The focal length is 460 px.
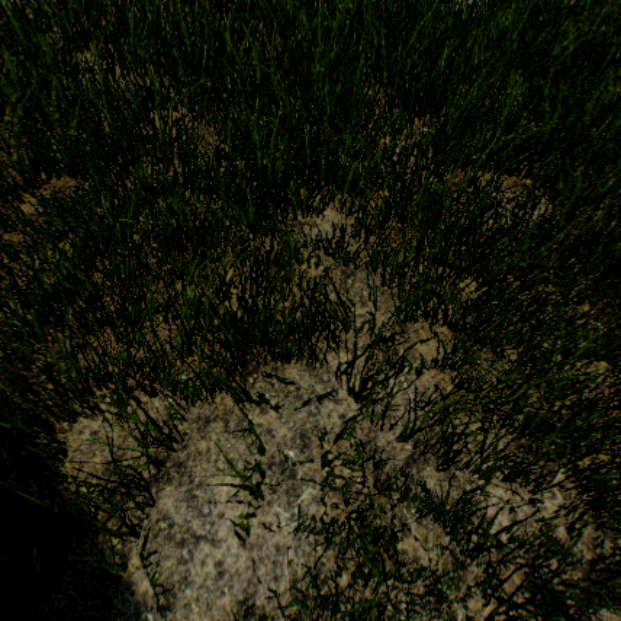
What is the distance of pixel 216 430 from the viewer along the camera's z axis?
8.67 ft

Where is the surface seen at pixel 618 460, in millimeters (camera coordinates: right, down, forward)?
(1644, 803, 2514)

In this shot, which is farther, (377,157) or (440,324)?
(377,157)

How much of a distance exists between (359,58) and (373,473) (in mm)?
3657

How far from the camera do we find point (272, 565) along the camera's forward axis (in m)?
2.29

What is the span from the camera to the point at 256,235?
11.3 ft

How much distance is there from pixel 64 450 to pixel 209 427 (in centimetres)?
78

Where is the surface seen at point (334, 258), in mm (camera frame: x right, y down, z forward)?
(166, -368, 3322)

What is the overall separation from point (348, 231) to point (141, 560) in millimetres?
2485

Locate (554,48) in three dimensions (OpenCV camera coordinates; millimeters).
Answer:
(2360, -2536, 4553)

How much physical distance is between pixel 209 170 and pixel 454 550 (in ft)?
9.50

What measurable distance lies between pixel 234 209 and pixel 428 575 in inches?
98.6

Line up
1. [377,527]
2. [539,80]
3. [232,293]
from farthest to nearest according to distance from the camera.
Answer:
1. [539,80]
2. [232,293]
3. [377,527]

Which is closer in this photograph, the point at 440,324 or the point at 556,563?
the point at 556,563

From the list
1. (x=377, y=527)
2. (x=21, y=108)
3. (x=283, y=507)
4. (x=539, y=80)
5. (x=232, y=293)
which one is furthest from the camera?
(x=539, y=80)

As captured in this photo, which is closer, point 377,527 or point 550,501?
point 377,527

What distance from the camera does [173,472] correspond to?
2.51 meters

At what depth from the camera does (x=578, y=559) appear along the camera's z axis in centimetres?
225

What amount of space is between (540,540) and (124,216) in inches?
123

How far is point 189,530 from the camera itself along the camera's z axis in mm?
2355

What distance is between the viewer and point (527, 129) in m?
3.67

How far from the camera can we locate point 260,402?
2.64 m

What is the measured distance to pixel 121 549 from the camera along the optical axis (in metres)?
2.29
